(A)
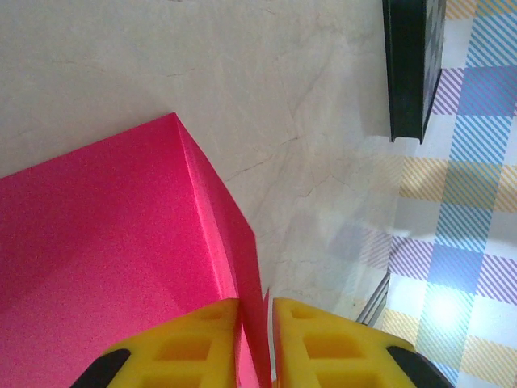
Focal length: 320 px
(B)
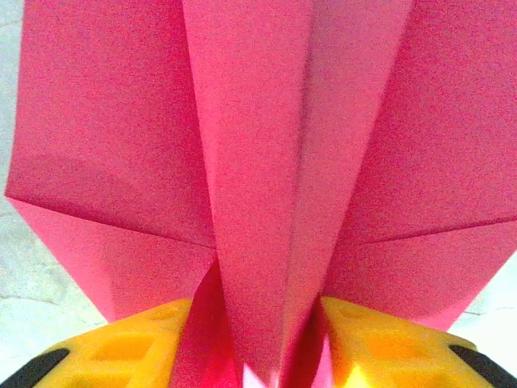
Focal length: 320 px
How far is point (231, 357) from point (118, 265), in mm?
39
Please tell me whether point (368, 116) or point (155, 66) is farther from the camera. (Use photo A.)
point (368, 116)
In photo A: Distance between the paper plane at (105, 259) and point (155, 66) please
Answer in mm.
74
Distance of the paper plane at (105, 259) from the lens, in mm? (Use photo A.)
114
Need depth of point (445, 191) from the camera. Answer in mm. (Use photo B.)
76
